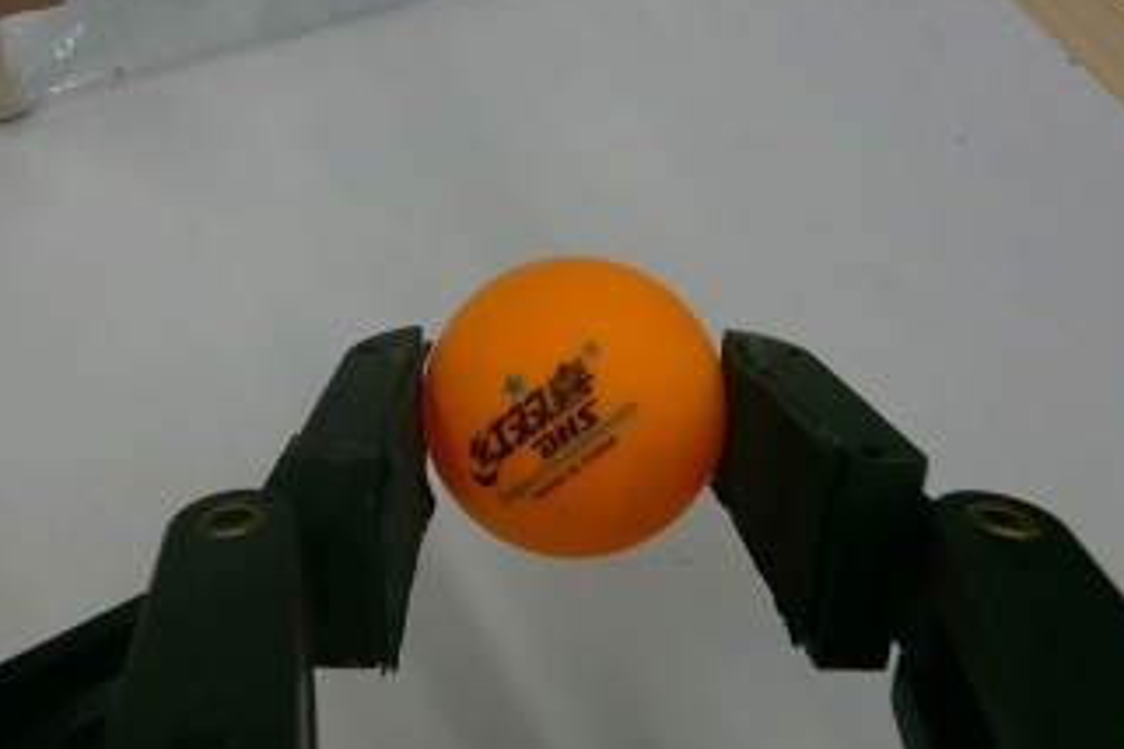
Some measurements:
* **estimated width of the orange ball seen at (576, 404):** 3 centimeters
